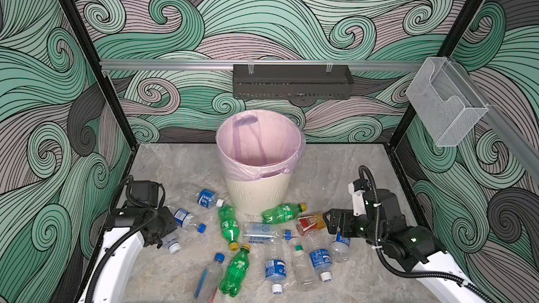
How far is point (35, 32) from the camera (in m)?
0.717
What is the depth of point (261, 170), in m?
0.766
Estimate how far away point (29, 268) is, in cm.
69.7
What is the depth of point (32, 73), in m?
0.701
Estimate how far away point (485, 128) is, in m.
0.787
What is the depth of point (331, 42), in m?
0.925
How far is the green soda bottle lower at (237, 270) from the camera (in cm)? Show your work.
Actual size ≈ 16.4 cm
Opposite edges: (225, 294), (249, 245)
Apparent size = √((249 - 225)² + (294 - 245)²) = 55 px
Focal length ≈ 270 px
Distance = focal length × actual size / apparent size = 270 × 16.4 / 55 = 80.5 cm
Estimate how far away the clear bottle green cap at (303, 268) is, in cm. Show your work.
Actual size ≈ 13.9 cm
Opposite edges: (297, 245), (309, 291)
Apparent size = √((309 - 297)² + (291 - 245)²) = 48 px
Distance = focal length × actual size / apparent size = 270 × 13.9 / 48 = 78.2 cm
